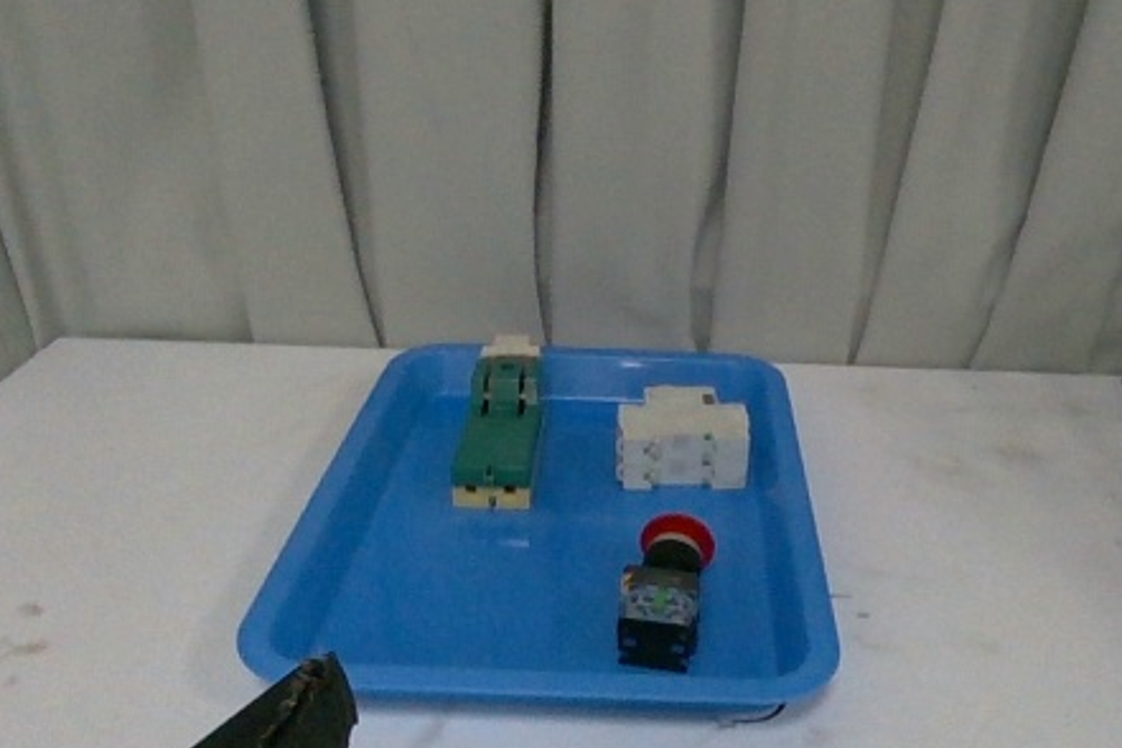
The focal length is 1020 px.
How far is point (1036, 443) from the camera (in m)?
0.668
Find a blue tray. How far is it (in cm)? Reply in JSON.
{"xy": [436, 599], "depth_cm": 51.5}
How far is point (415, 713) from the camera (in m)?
0.447
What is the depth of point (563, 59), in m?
0.623
